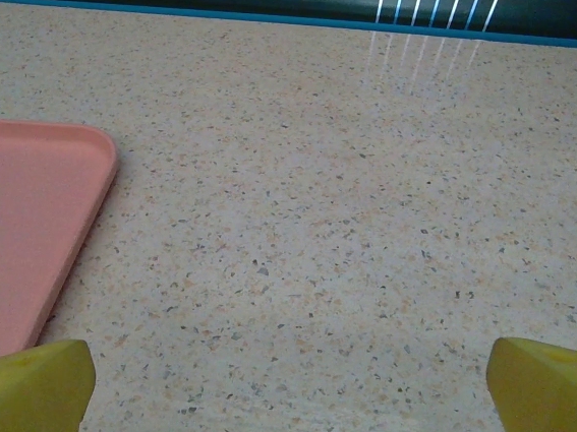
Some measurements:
Based on this photo, what's the distance between the tray located at <7, 220> and point <90, 266>?
=> 57 mm
Can you tell me which is farther away, point <156, 426> or the tray located at <7, 220>?
=> the tray located at <7, 220>
Where along the depth axis is point <104, 20>, counting from the camera?
=> 371 mm
In terms of distance to the camera, which is greater: point <286, 224> or point <440, 368>?
=> point <286, 224>
What depth would a depth sensor at the camera report for point <1, 370>?
=> 73 mm
Estimate depth: point <228, 313>.
=> 181 mm
